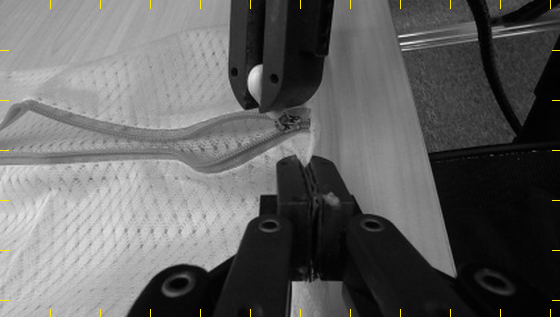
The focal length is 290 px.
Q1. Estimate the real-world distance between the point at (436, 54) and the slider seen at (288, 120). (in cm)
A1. 113.2 cm

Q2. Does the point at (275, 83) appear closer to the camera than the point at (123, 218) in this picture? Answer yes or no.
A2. yes

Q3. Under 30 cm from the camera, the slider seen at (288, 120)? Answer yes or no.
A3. yes

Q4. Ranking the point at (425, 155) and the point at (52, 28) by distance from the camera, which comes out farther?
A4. the point at (52, 28)

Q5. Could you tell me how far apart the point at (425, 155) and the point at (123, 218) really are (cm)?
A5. 14.3 cm

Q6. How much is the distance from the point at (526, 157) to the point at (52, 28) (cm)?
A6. 43.1 cm

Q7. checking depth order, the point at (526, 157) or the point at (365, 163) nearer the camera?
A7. the point at (365, 163)

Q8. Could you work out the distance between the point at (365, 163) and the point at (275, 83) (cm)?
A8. 6.2 cm

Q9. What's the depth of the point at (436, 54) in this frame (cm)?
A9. 104.3 cm

